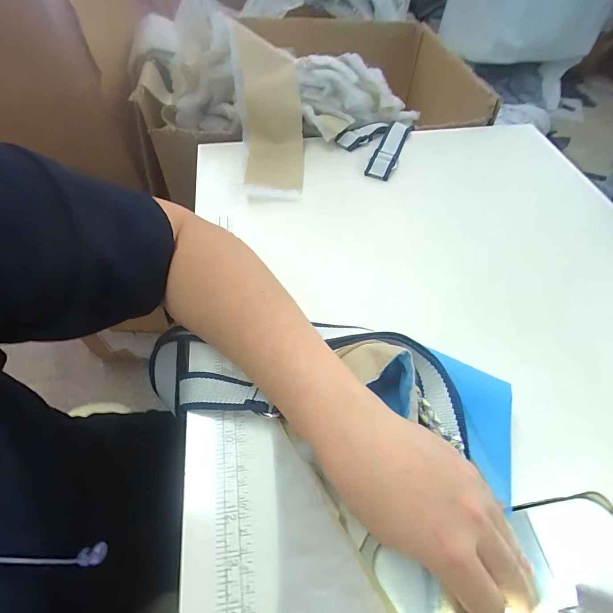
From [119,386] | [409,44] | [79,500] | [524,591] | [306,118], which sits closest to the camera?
[524,591]

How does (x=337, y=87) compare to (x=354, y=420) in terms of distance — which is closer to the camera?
(x=354, y=420)

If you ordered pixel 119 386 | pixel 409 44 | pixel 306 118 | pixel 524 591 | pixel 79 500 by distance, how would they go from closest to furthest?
pixel 524 591 < pixel 79 500 < pixel 306 118 < pixel 409 44 < pixel 119 386

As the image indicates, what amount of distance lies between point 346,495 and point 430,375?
12.4cm

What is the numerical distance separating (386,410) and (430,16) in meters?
1.694

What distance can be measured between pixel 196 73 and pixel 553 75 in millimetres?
2042

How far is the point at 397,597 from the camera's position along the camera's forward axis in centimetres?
21.2

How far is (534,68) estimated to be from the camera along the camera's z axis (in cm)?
164.5

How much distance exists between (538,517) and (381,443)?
14.4cm

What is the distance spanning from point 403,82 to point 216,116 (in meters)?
0.497

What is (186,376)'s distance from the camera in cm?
28.8

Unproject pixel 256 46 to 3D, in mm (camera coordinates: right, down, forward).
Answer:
(-73, -379, 500)

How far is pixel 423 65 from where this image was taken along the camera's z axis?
726 mm

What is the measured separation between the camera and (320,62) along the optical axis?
450 mm

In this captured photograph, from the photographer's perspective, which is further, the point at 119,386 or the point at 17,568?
the point at 119,386

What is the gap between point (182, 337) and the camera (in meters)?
0.309

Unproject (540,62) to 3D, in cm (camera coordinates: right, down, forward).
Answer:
(110.3, -115.3, 161.7)

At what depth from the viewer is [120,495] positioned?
38.5cm

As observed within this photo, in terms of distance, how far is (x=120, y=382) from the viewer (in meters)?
1.087

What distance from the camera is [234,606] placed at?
0.206 metres

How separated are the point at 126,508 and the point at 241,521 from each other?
0.762 ft

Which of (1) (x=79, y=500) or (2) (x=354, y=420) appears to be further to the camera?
(1) (x=79, y=500)

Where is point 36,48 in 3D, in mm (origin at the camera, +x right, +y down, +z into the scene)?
(-424, -405, 539)
